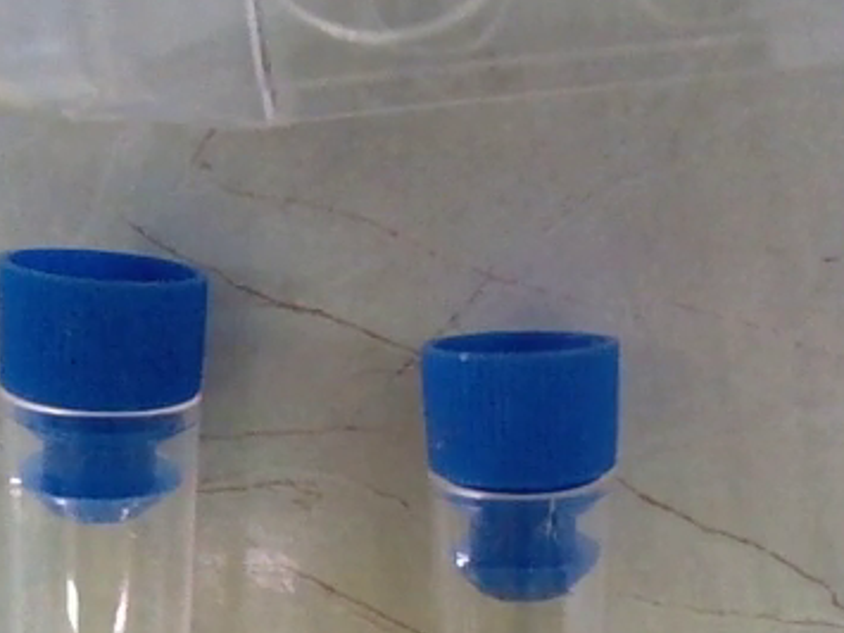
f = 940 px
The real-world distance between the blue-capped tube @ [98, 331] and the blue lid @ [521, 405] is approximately 33 mm.
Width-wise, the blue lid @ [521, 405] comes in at 15 mm.
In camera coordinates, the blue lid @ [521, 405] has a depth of 71 mm.
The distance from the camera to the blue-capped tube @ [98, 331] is 71 mm.
